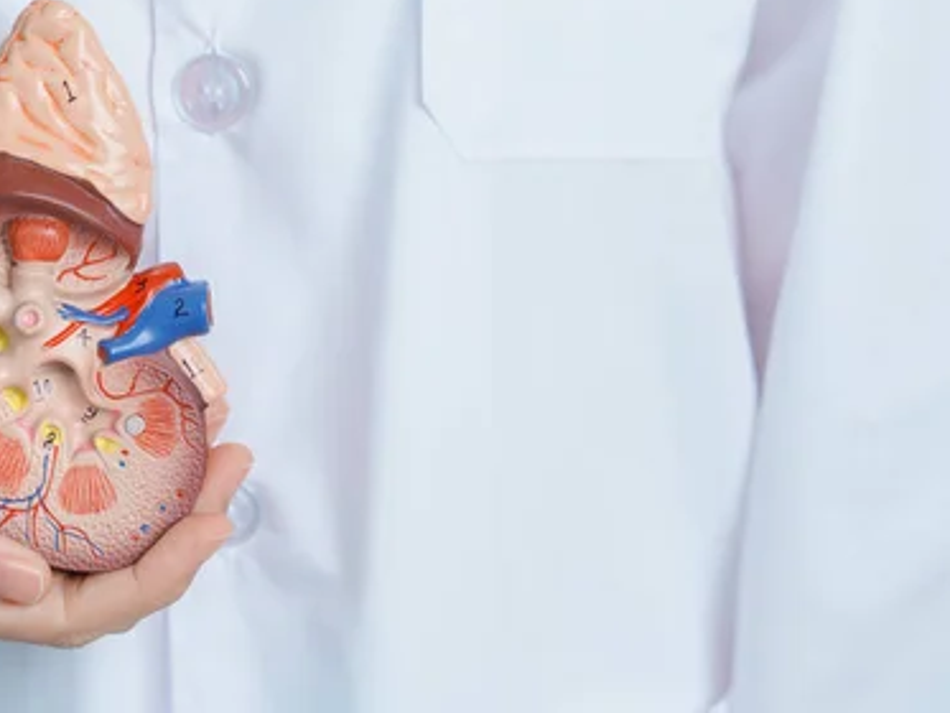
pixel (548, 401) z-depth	38.6 inches
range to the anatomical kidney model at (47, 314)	35.1 inches
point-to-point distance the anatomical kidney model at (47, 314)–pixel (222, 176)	4.1 inches
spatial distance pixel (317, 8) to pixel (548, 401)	6.1 inches
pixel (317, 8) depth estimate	37.3 inches
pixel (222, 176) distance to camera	38.1 inches
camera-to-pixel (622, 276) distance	38.2 inches
